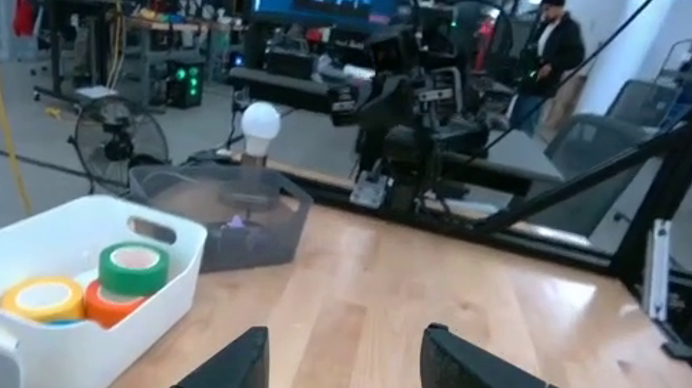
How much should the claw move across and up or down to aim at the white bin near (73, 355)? left by 15.7 cm, down by 10.4 cm
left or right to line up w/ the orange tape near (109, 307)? left
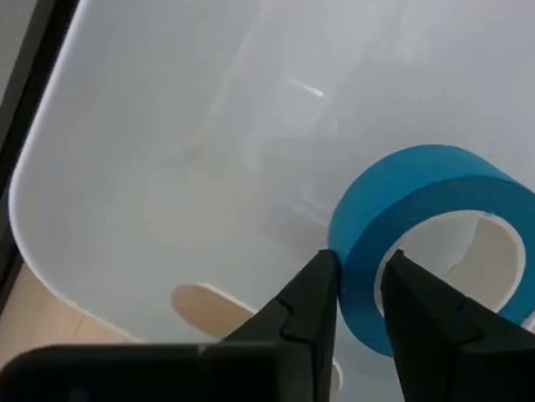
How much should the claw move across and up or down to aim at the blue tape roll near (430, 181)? right by 1.8 cm, up by 2.6 cm
